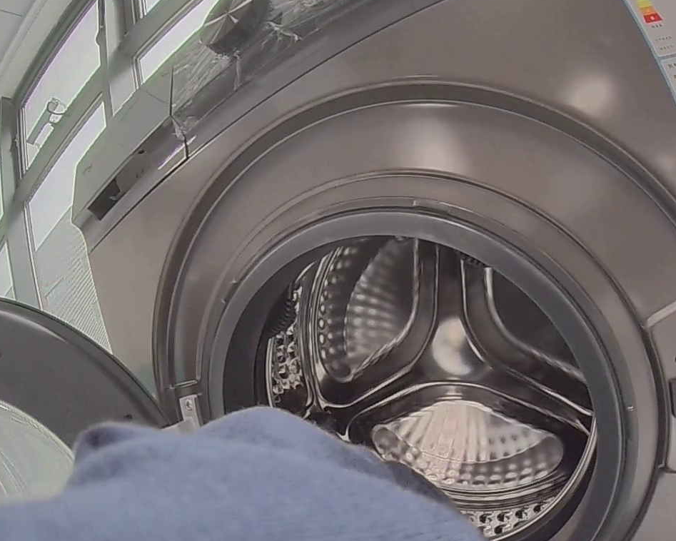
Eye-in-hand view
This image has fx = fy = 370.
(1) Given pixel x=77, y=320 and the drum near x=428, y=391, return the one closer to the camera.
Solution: drum near x=428, y=391
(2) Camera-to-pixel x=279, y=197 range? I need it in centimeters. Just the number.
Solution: 26.1
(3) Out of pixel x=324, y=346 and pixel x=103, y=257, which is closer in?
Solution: pixel x=103, y=257
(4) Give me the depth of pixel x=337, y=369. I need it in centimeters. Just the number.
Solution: 58.8
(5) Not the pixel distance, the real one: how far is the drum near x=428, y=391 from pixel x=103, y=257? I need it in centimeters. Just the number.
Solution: 44.8
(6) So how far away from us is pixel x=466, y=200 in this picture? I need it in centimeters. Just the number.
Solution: 20.0
